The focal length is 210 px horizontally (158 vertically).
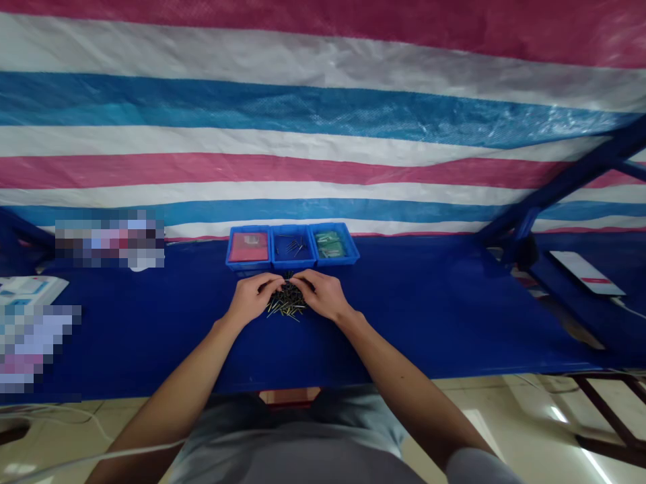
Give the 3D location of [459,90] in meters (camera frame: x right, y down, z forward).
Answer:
(0.189, -0.280, 0.319)

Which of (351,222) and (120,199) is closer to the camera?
(120,199)

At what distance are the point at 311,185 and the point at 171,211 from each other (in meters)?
0.329

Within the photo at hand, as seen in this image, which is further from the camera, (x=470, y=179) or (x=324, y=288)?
(x=470, y=179)

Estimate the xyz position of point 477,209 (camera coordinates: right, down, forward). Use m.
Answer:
(0.358, -0.100, 0.541)

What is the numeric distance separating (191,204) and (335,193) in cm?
33.1

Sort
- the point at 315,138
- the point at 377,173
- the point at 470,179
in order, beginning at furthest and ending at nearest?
the point at 470,179, the point at 377,173, the point at 315,138

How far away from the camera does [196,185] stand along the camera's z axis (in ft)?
1.363

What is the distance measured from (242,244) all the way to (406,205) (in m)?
0.407

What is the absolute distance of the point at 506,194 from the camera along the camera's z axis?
506mm

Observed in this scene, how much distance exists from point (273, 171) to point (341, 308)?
0.369 m

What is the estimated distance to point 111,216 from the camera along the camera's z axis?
36.8 cm

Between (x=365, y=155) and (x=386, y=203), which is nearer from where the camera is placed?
(x=365, y=155)

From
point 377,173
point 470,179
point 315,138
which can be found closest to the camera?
point 315,138

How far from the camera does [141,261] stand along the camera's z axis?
407 millimetres

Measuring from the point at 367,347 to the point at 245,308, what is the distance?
0.698ft

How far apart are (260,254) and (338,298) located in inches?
7.93

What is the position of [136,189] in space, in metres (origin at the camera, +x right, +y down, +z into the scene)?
(-0.372, -0.139, 0.379)

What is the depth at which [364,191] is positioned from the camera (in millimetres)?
494

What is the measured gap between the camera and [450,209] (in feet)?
1.767

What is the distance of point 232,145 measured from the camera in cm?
36.1

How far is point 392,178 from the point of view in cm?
46.2

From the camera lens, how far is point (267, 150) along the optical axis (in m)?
0.374
